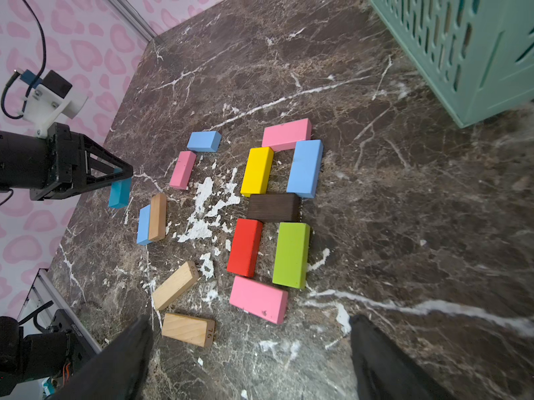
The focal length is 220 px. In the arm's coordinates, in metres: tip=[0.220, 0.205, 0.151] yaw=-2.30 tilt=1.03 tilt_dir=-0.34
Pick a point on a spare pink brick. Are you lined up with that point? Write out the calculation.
Spare pink brick: pixel (183, 169)
Going straight down, the gripper lands at: (334, 323)
Error right in the picture ≈ -0.207 m
Error up in the picture ≈ 0.209 m
Picture right, in the arm's axes = (cos(yaw), sin(yaw)) = (cos(-2.30), sin(-2.30)) = (-0.666, -0.746)
Picture up, in the arm's axes = (-sin(yaw), cos(yaw)) = (0.746, -0.666)
Move = error right × picture right + error up × picture up = -0.207 × (-0.666, -0.746) + 0.209 × (0.746, -0.666) = (0.294, 0.015) m
Goal = tip + move = (0.220, 0.205) + (0.294, 0.015) = (0.514, 0.220) m
Length of the move = √(0.294² + 0.015²) = 0.294 m
Lined up (within 0.02 m)? 0.294 ≥ 0.02, so no
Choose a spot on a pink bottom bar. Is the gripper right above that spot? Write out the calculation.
Pink bottom bar: pixel (258, 300)
Going straight down, the gripper lands at: (334, 323)
Error right in the picture ≈ -0.070 m
Error up in the picture ≈ 0.020 m
Picture right, in the arm's axes = (cos(yaw), sin(yaw)) = (cos(-2.30), sin(-2.30)) = (-0.666, -0.746)
Picture up, in the arm's axes = (-sin(yaw), cos(yaw)) = (0.746, -0.666)
Move = error right × picture right + error up × picture up = -0.070 × (-0.666, -0.746) + 0.020 × (0.746, -0.666) = (0.062, 0.039) m
Goal = tip + move = (0.220, 0.205) + (0.062, 0.039) = (0.282, 0.244) m
Length of the move = √(0.062² + 0.039²) = 0.073 m
Lined up (within 0.02 m)? 0.073 ≥ 0.02, so no
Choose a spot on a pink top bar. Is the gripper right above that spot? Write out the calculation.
Pink top bar: pixel (285, 133)
Going straight down, the gripper lands at: (334, 323)
Error right in the picture ≈ -0.024 m
Error up in the picture ≈ 0.198 m
Picture right, in the arm's axes = (cos(yaw), sin(yaw)) = (cos(-2.30), sin(-2.30)) = (-0.666, -0.746)
Picture up, in the arm's axes = (-sin(yaw), cos(yaw)) = (0.746, -0.666)
Move = error right × picture right + error up × picture up = -0.024 × (-0.666, -0.746) + 0.198 × (0.746, -0.666) = (0.164, -0.114) m
Goal = tip + move = (0.220, 0.205) + (0.164, -0.114) = (0.384, 0.091) m
Length of the move = √(0.164² + (-0.114)²) = 0.200 m
Lined up (within 0.02 m)? 0.200 ≥ 0.02, so no
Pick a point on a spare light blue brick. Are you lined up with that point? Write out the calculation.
Spare light blue brick: pixel (144, 225)
Going straight down, the gripper lands at: (334, 323)
Error right in the picture ≈ -0.288 m
Error up in the picture ≈ 0.133 m
Picture right, in the arm's axes = (cos(yaw), sin(yaw)) = (cos(-2.30), sin(-2.30)) = (-0.666, -0.746)
Picture up, in the arm's axes = (-sin(yaw), cos(yaw)) = (0.746, -0.666)
Move = error right × picture right + error up × picture up = -0.288 × (-0.666, -0.746) + 0.133 × (0.746, -0.666) = (0.291, 0.126) m
Goal = tip + move = (0.220, 0.205) + (0.291, 0.126) = (0.511, 0.331) m
Length of the move = √(0.291² + 0.126²) = 0.317 m
Lined up (within 0.02 m)? 0.317 ≥ 0.02, so no
